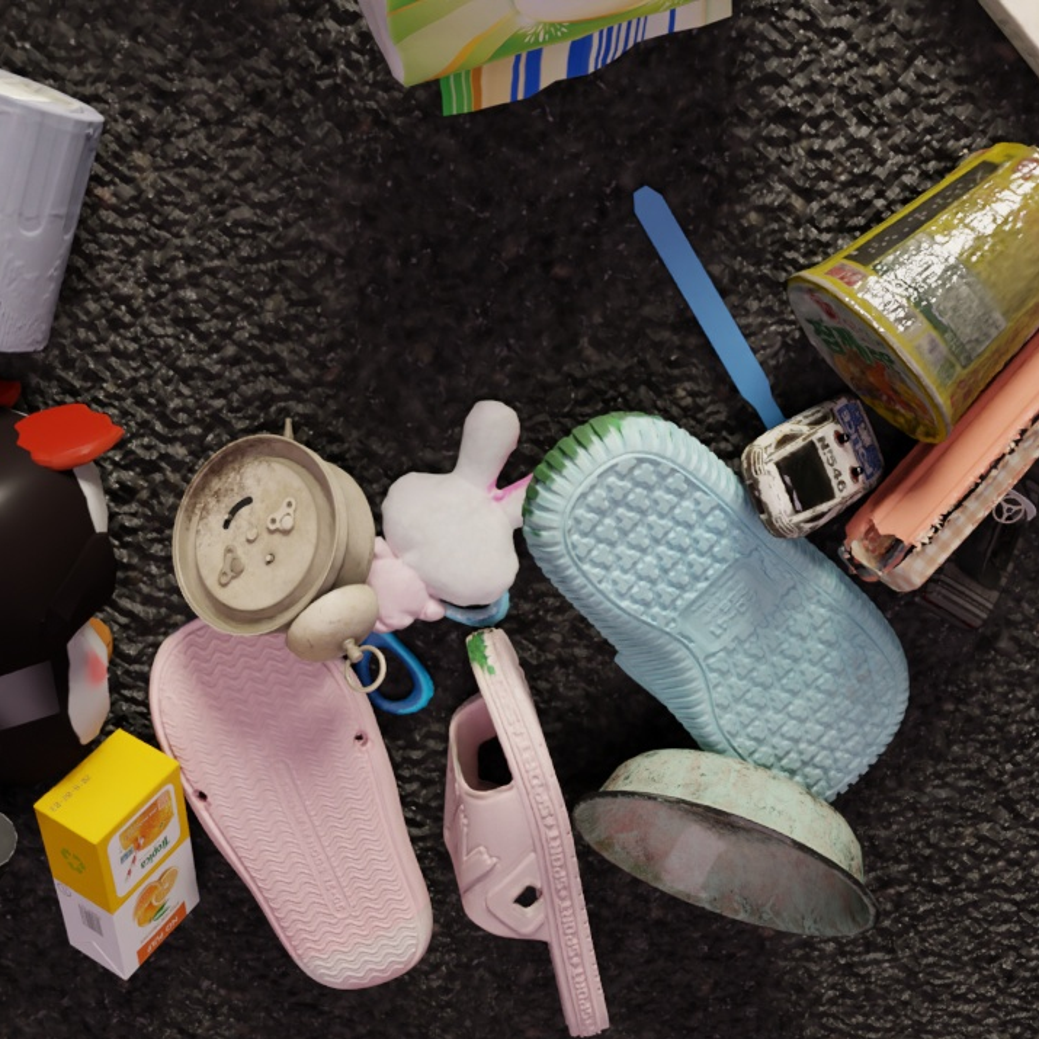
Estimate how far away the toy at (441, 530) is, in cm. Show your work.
Edges: (482, 400), (449, 620)
Physical size across the view ≈ 10.8 cm
Size in the image = √((482 − 449)² + (620 − 400)²) = 222 px
Focal length ≈ 1330 px
Depth = focal length × physical size ÷ size in the image = 1330 × 10.8 ÷ 222 = 64.7 cm
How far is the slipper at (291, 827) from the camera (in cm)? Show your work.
Edges: (202, 621), (385, 982)
Physical size across the view ≈ 21.1 cm
Size in the image = √((385 − 202)² + (982 − 621)²) = 405 px
Depth = focal length × physical size ÷ size in the image = 1330 × 21.1 ÷ 405 = 69.3 cm
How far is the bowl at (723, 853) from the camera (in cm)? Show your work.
Edges: (577, 805), (876, 912)
Physical size across the view ≈ 16.1 cm
Size in the image = √((876 − 577)² + (912 − 805)²) = 318 px
Depth = focal length × physical size ÷ size in the image = 1330 × 16.1 ÷ 318 = 67.3 cm
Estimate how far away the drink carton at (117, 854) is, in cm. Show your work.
Edges: (93, 751), (147, 960)
Physical size across the view ≈ 11.0 cm
Size in the image = √((147 − 93)² + (960 − 751)²) = 216 px
Depth = focal length × physical size ÷ size in the image = 1330 × 11.0 ÷ 216 = 67.7 cm
